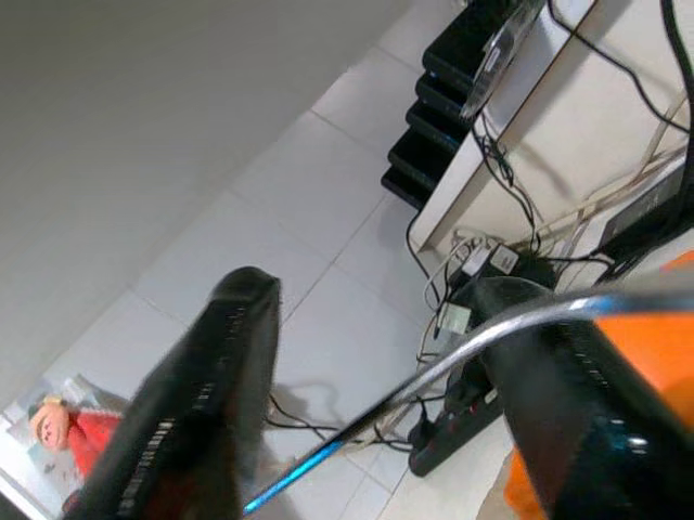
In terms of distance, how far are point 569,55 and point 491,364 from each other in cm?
46.4

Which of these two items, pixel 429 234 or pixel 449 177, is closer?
pixel 449 177

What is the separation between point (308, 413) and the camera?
2.598 ft

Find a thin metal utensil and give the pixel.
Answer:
[478, 342]

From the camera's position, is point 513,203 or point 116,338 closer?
point 513,203

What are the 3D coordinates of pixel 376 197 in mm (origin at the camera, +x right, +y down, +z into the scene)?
(63, -123, 949)

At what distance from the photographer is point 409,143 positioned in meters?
0.778

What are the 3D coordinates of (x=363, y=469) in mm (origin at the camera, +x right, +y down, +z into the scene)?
(28, 393, 774)

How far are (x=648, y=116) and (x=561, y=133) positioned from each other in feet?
0.314

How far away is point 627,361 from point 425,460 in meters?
0.674

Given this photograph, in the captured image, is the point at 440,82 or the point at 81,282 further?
the point at 81,282

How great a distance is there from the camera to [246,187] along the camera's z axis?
92.0 cm

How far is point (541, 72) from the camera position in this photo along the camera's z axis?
45.8 centimetres

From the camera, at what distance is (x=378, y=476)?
0.772 meters

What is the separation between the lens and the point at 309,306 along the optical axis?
2.814ft

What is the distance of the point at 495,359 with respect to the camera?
0.091 meters

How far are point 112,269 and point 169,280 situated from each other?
11.2 centimetres

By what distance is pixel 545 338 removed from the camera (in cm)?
7.0
